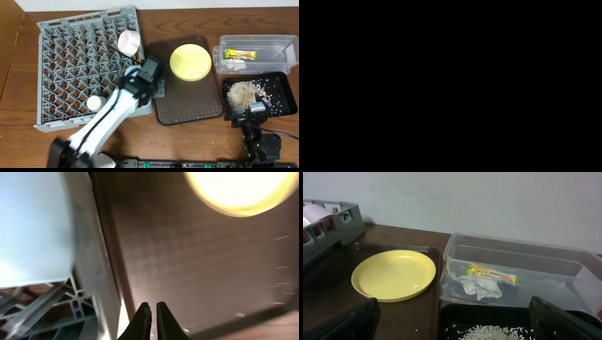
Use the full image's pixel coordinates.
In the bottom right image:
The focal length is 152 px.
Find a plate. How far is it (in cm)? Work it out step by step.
Location: (394, 275)
Opposite edges: (351, 276), (435, 276)
Span in the image = 435 - 351 = 84 px
Actual span: about 19.1 cm
Distance from the camera = focal length * actual span / span in the image = 152 * 19.1 / 84 = 34.6 cm
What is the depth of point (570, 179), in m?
0.461
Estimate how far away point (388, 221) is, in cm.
63.6
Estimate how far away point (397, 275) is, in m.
0.368
